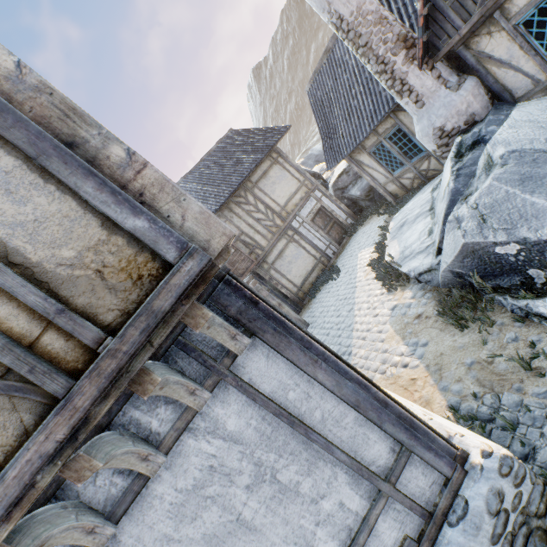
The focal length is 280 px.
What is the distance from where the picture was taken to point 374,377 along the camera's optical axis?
19.6 ft

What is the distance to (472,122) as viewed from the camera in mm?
6591

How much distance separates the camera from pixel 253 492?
2.14 metres

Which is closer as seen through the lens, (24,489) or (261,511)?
(24,489)

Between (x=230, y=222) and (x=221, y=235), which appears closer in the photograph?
(x=221, y=235)

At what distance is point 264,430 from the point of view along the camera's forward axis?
2201mm

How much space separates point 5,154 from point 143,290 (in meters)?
0.98

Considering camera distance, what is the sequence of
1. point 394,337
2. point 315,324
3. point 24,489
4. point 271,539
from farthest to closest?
point 315,324, point 394,337, point 271,539, point 24,489

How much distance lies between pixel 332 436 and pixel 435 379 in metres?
3.29

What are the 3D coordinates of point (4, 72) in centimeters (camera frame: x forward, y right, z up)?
(154, -150, 113)

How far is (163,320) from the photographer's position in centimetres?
161

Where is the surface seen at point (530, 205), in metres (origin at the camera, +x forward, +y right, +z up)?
(3.77, 3.49, 0.92)

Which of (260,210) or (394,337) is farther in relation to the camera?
(260,210)

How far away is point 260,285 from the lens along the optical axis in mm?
10677

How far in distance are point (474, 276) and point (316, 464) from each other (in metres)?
4.46

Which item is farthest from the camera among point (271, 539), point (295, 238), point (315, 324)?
point (295, 238)

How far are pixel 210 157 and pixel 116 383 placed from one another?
15869 mm

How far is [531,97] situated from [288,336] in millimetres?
8140

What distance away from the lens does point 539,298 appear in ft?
12.9

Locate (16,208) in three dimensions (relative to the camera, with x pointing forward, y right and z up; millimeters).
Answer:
(1424, -1326, 337)

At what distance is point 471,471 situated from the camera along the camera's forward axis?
2549 mm

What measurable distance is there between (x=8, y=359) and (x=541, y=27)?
9.11 m

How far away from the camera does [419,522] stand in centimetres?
246
